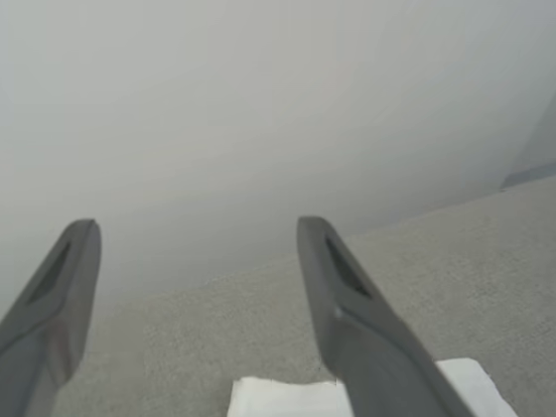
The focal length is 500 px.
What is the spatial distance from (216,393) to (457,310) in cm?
17.7

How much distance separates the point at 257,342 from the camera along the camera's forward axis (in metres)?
0.325

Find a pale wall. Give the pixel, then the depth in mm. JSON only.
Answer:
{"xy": [66, 4], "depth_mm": 303}

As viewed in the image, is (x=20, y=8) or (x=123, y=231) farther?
(x=123, y=231)

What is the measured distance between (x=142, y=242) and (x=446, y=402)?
445mm

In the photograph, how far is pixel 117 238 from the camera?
46.9 cm

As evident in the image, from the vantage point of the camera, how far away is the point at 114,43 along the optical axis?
0.336 metres

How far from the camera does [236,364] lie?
0.311 meters

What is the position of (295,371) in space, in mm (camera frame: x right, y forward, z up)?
(9, 312, -96)

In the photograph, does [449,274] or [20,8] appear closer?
[20,8]

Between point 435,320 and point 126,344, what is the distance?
8.02 inches

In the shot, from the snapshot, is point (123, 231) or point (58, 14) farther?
point (123, 231)

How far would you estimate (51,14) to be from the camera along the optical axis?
0.303 m

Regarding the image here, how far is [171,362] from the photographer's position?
1.010 ft

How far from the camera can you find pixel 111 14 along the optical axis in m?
0.320

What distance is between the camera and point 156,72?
36.7 cm

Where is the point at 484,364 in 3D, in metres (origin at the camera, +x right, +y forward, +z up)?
(0.124, 0.332, -0.093)

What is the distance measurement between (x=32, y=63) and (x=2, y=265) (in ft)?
0.679
